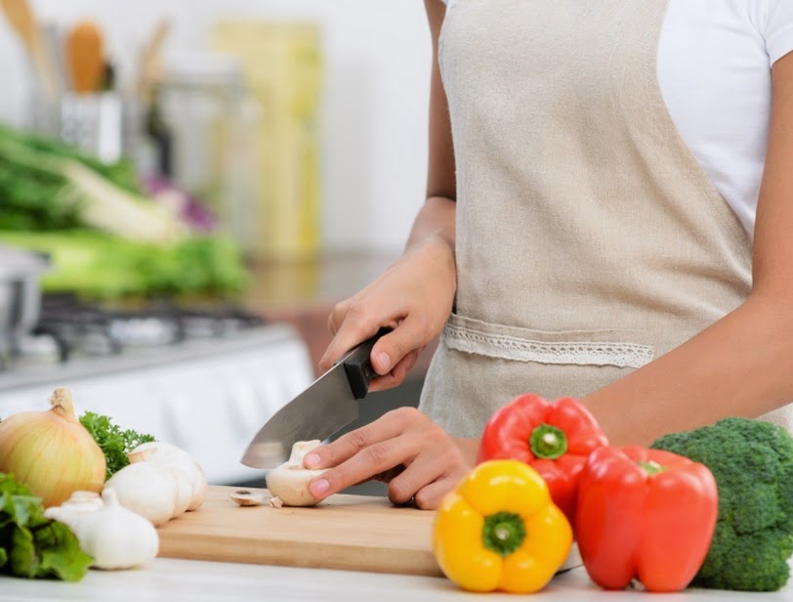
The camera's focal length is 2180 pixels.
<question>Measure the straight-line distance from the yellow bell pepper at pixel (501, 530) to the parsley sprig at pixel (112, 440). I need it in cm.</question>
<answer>It's about 35.6cm.</answer>
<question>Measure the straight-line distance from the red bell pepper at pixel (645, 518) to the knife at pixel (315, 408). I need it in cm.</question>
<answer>It's about 39.0cm.</answer>
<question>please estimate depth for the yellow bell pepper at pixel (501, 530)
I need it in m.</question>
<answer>About 1.358m from the camera.</answer>
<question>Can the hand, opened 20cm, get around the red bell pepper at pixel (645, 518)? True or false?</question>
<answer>True</answer>
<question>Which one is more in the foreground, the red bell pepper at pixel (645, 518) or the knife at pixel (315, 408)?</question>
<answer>That would be the red bell pepper.</answer>
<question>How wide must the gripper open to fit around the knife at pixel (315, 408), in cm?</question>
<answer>About 3.9cm.</answer>
